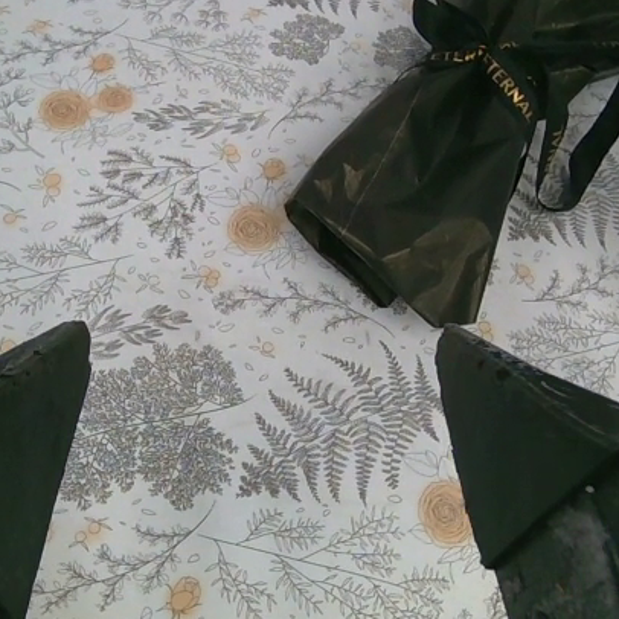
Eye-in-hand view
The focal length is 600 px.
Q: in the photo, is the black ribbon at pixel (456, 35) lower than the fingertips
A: No.
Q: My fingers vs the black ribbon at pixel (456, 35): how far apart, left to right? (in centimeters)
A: About 13.6 cm right, I think.
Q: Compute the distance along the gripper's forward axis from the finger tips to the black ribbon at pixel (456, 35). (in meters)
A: Looks like 0.319 m.
